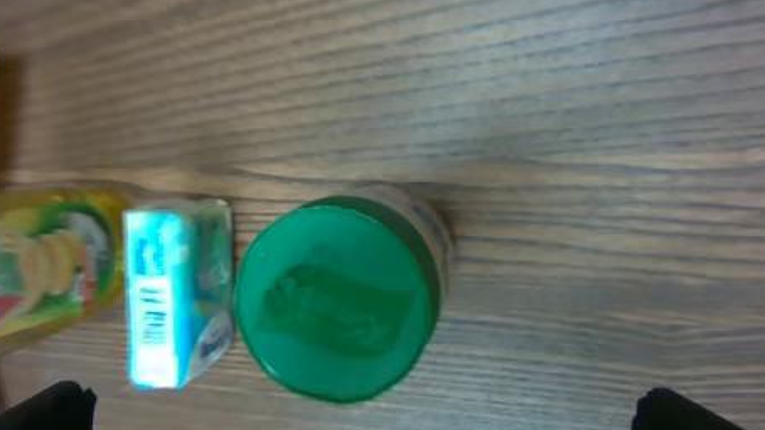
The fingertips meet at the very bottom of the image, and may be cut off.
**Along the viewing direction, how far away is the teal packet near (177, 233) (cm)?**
22.2 cm

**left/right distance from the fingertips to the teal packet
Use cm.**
8.2 cm to the left

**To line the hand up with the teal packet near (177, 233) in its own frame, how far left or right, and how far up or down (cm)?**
8.2 cm to the left, then 2.8 cm down

